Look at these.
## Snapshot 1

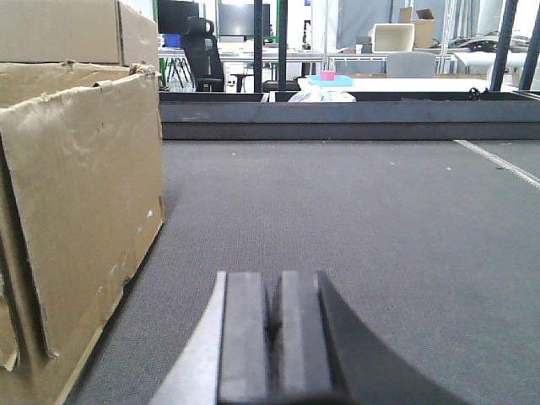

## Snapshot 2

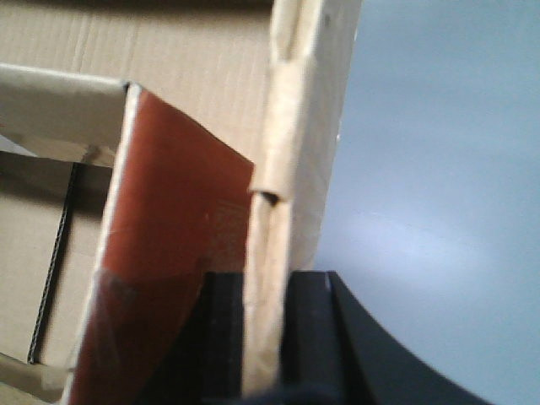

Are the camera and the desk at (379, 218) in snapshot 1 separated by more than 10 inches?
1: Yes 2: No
1
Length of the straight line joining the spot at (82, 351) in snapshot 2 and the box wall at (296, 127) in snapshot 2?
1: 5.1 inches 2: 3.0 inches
2
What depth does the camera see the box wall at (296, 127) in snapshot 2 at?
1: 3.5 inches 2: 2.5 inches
1
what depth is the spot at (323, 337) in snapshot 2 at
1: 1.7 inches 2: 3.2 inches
2
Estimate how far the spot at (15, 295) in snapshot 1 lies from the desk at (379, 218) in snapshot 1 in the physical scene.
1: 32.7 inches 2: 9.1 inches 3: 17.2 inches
3
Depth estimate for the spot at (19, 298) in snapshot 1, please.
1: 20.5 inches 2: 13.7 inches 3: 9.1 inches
3
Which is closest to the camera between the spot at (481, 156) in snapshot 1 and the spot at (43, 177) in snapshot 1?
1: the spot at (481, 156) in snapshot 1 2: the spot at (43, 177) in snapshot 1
2
